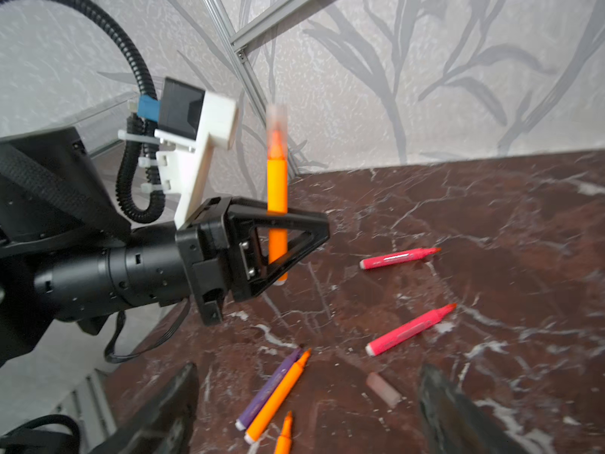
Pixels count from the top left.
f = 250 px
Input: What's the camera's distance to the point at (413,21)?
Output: approximately 48 cm
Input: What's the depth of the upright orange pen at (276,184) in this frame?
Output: approximately 19 cm
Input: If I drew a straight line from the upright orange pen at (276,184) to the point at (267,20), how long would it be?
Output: approximately 59 cm
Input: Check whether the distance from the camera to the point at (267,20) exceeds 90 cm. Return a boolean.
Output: false
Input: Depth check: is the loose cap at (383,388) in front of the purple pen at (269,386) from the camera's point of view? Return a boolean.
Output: true
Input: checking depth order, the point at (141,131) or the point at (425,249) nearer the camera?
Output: the point at (141,131)
